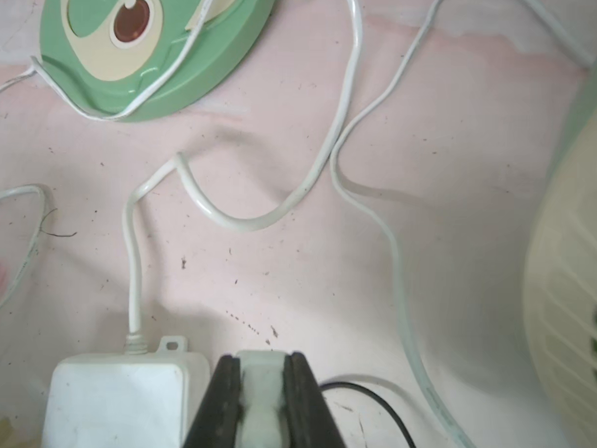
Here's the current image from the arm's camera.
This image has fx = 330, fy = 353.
- Before grasping the power strip at column 118, row 416, what lateral and vertical alignment move is needed? Answer in centimeters. Digits only. Count right and down as positive.
= [-6.6, 7.0]
- how far ahead of the gripper tips is the power strip at column 118, row 416 along its axis
Answer in centimeters. Digits only.
= 3.0
